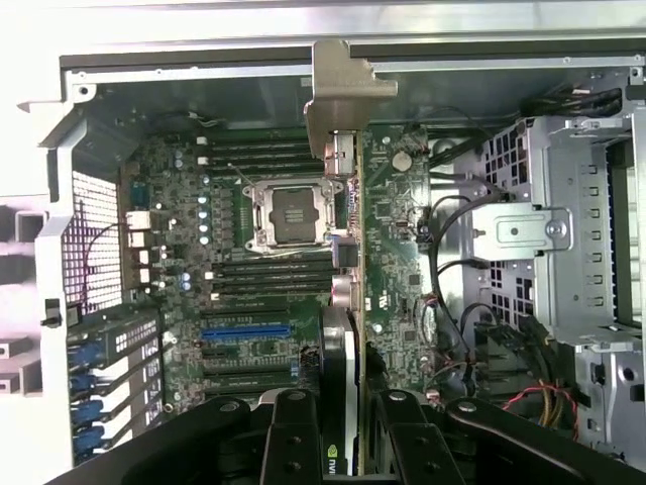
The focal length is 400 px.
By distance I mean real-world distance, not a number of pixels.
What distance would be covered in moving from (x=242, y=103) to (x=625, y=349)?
1.148 ft

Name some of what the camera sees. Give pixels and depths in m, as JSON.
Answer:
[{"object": "CPU socket", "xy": [293, 214], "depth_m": 0.408}, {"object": "drive cage", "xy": [575, 243], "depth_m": 0.340}]

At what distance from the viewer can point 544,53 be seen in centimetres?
26.8

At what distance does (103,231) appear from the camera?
319 mm

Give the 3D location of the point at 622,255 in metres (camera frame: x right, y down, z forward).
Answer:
(0.256, 0.007, 0.335)

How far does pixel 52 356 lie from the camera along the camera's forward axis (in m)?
0.256

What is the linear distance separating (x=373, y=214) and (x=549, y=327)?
0.190 m

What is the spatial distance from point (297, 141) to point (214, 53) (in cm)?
15.7

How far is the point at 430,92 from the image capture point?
323 mm

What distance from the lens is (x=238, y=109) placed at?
36.1 cm

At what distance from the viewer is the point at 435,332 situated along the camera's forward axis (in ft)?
1.361

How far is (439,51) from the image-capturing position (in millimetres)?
264

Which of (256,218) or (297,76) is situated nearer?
(297,76)

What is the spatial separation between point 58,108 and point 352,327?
252mm

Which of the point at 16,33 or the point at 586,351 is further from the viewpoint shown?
the point at 586,351

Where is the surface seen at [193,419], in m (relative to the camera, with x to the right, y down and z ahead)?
(-0.030, 0.041, 0.093)

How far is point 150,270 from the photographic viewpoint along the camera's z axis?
397 millimetres

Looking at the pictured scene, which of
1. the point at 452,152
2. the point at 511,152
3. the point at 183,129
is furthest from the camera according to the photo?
the point at 452,152
